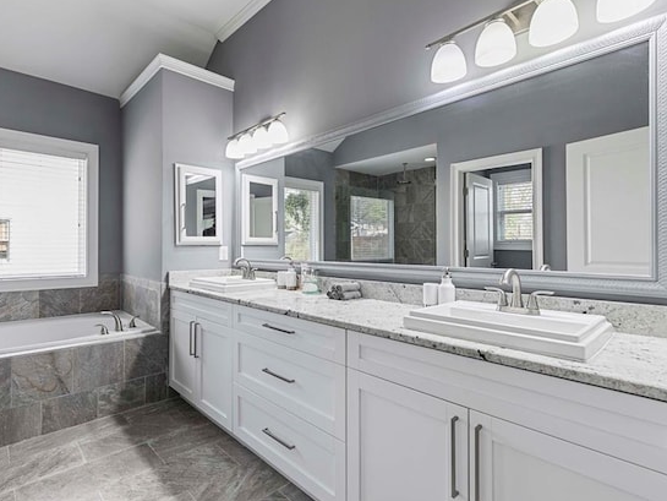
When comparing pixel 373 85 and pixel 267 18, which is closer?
pixel 373 85

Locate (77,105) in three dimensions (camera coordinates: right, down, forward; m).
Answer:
(-2.38, -1.34, 3.43)

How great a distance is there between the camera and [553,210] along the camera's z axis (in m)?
1.49

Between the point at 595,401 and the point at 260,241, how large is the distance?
244 cm

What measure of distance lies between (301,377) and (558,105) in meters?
1.52

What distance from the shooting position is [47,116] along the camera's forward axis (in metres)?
3.28

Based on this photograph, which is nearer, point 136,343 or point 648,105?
point 648,105

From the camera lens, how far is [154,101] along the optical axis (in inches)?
117

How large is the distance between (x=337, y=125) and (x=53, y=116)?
274cm

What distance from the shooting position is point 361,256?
2.24 meters

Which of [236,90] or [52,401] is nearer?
[52,401]

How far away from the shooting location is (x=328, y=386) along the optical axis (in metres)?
1.54

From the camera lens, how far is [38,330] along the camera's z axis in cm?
310

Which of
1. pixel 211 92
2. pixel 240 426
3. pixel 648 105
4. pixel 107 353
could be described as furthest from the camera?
pixel 211 92

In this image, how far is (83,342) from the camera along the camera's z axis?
255cm

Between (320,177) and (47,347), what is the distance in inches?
82.8

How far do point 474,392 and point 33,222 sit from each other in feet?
12.5

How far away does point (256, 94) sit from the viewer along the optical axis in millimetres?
2992

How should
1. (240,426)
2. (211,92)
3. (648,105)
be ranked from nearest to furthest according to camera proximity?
(648,105) → (240,426) → (211,92)

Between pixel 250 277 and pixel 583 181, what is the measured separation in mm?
2155

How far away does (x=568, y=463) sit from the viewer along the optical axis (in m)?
0.93

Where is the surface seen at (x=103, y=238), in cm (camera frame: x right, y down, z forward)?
(-224, -12, 361)

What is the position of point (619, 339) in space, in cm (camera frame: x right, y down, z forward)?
(89, 28, 120)
